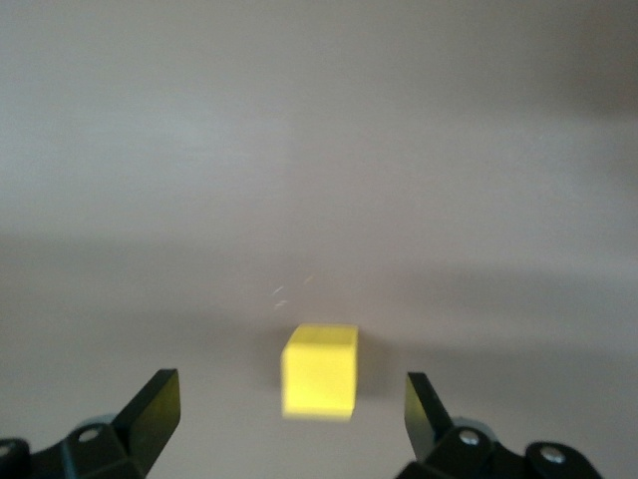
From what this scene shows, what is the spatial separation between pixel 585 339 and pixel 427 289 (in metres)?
0.126

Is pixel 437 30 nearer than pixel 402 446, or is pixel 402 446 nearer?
pixel 437 30

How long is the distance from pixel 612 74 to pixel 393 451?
33.5 cm

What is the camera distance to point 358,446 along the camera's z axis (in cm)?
32.8

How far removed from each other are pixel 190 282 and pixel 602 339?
1.091 feet

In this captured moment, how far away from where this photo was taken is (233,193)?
1.042ft

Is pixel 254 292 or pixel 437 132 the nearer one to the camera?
pixel 437 132

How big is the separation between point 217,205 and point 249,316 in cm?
9.8

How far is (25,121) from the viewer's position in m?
0.335

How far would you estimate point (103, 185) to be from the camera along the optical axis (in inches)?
13.07

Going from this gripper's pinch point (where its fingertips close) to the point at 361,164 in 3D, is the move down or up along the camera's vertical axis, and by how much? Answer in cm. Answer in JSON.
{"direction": "up", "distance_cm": 12.0}

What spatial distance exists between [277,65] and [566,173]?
0.234 metres

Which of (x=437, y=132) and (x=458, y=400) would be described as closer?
(x=437, y=132)

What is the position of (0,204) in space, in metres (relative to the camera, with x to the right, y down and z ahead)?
(-0.291, -0.034, 0.347)

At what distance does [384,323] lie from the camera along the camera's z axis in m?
0.314

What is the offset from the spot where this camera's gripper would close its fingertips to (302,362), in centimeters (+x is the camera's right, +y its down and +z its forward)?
(-0.2, 2.5, 10.5)

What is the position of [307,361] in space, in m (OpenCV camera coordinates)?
(-0.010, 0.084, 0.268)

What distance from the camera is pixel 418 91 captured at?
29.1cm

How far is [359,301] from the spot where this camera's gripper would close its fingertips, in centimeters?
15.6

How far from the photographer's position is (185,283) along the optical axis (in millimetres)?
332

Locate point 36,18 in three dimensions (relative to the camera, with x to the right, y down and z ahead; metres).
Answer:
(-0.241, -0.188, 0.324)

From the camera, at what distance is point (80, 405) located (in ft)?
1.178

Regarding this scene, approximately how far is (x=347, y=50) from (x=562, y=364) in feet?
0.969

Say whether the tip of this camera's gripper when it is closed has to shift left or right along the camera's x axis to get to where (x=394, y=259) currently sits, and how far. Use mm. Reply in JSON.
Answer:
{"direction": "right", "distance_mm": 69}

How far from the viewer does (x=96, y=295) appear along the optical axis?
0.345 metres
